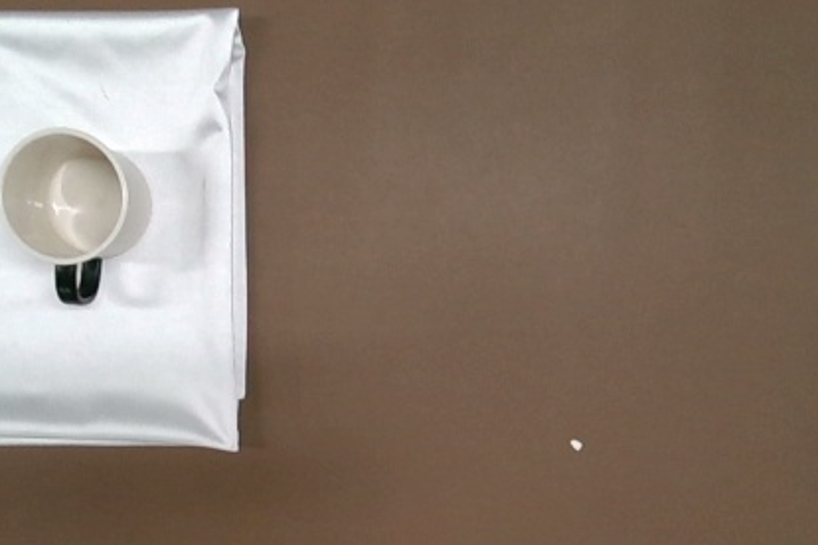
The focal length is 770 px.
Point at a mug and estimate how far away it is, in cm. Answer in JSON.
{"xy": [70, 190], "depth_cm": 61.5}
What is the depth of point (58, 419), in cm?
62.9
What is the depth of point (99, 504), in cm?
64.8
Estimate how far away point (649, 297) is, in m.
0.616
